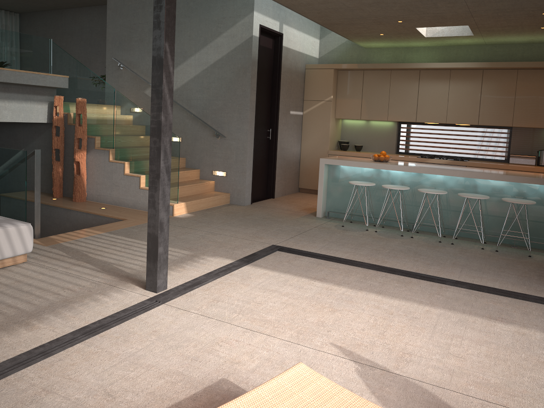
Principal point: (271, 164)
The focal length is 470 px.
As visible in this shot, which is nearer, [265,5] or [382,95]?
[265,5]

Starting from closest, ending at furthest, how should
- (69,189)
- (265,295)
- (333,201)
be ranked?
1. (265,295)
2. (333,201)
3. (69,189)

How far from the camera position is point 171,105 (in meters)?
3.72

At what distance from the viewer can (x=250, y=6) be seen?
7.49 meters

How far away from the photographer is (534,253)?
5.67m

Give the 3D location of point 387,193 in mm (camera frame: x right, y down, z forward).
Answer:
(1552, 392, 6336)

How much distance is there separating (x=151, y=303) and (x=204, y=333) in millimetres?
631

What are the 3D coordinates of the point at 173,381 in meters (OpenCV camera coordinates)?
(-0.54, 1.19, 2.58)

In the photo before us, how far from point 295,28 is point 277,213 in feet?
12.0

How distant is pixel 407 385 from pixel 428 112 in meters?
6.53

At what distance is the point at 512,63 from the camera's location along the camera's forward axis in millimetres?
7574

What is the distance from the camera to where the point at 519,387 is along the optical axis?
2.69 metres

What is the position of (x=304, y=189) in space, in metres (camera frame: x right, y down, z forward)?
(0.66, 0.52, 9.55)

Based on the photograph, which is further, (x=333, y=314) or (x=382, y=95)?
(x=382, y=95)

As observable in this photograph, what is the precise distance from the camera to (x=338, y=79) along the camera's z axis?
9.24 meters

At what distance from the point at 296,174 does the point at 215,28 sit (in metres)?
3.26

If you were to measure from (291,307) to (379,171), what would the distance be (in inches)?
141

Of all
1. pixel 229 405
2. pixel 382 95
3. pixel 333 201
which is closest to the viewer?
pixel 229 405

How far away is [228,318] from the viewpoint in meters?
3.42

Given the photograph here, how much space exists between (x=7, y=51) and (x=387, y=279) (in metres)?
6.17

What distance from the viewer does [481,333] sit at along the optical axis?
3.38m

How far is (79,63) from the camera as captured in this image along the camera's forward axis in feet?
24.8
